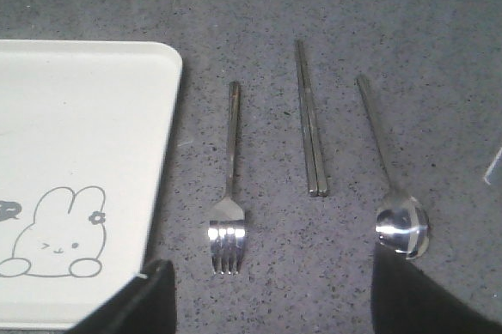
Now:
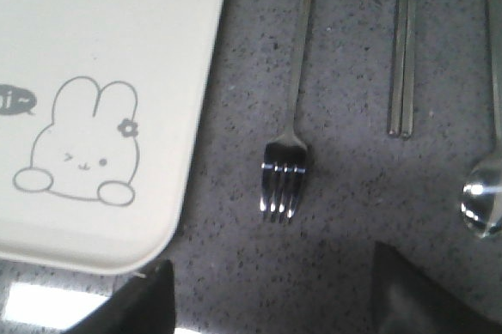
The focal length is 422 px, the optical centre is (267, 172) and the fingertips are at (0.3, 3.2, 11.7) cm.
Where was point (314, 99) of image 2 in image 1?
[248, 179]
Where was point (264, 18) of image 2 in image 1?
[204, 133]
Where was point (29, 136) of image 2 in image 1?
[13, 235]
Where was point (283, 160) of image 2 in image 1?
[226, 221]
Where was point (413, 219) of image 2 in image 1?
[342, 253]
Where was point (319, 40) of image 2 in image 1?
[247, 141]
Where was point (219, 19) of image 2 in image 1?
[169, 135]
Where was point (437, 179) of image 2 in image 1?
[355, 221]
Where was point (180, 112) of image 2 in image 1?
[140, 200]
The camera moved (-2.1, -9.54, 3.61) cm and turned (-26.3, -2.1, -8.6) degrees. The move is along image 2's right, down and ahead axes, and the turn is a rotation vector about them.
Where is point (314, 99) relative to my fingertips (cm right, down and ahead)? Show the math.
Same point in image 1: (248, 179)
Lens distortion: small
With the camera's turn undone = (248, 179) rotated by (26.3, 2.1, 8.6) degrees = (277, -29)
Disparity in y = -29 − 99 = -128 px
Pixels from centre = -29 − 172 = -201 px
Depth = (focal length × move down − pixels from centre × move ahead) / disparity = (422 × (-9.54) − (-201) × 3.61) / (-128) = (-4025.88 − (-725.61)) / (-128) = -3300.27 / (-128) = 25.8 cm
Right of the camera = (x − centre x) × depth / focal length = (314 − 267) × 25.8 / 422 = 2.9 cm
Down from the camera = (y − centre y) × depth / focal length = (99 − 172) × 25.8 / 422 = -4.5 cm
From the fingertips = (right, down, depth) − fingertips = (2.9, -4.5, 25.8) − (0.3, 3.2, 11.7) = (2.6, -7.7, 14.1) cm
Is that point where the fingertips would close? no
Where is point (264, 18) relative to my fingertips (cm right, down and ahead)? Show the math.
Same point in image 1: (204, 133)
Lens distortion: small
With the camera's turn undone = (204, 133) rotated by (26.3, 2.1, 8.6) degrees = (234, -96)
Disparity in y = -96 − 18 = -114 px
Pixels from centre = -96 − 172 = -268 px
Depth = (focal length × move down − pixels from centre × move ahead) / disparity = (422 × (-9.54) − (-268) × 3.61) / (-114) = (-4025.88 − (-967.48)) / (-114) = -3058.4 / (-114) = 26.8 cm
Right of the camera = (x − centre x) × depth / focal length = (264 − 267) × 26.8 / 422 = -0.2 cm
Down from the camera = (y − centre y) × depth / focal length = (18 − 172) × 26.8 / 422 = -9.8 cm
From the fingertips = (right, down, depth) − fingertips = (-0.2, -9.8, 26.8) − (0.3, 3.2, 11.7) = (-0.5, -13.0, 15.1) cm
Is that point where the fingertips would close? no
